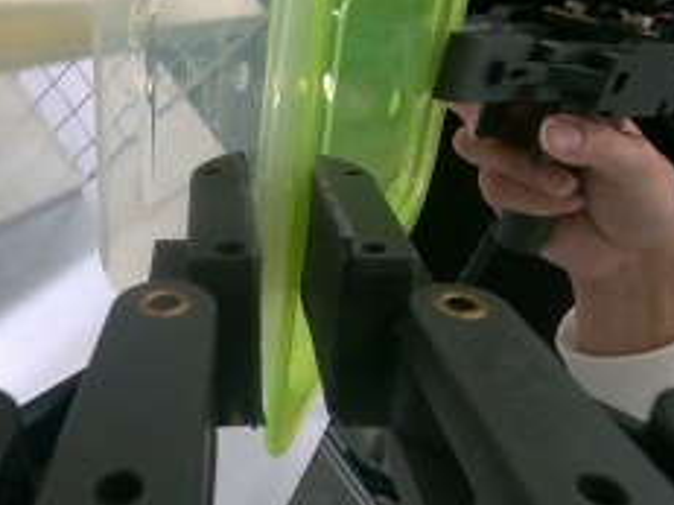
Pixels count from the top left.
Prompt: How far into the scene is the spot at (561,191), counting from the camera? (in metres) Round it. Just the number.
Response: 0.29

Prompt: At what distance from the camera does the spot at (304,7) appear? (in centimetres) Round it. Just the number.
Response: 10

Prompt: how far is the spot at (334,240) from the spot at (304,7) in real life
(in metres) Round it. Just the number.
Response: 0.04

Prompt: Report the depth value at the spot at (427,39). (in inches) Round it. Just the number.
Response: 8

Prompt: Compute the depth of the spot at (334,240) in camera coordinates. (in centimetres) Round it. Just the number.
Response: 9

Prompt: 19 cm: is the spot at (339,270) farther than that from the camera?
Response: No

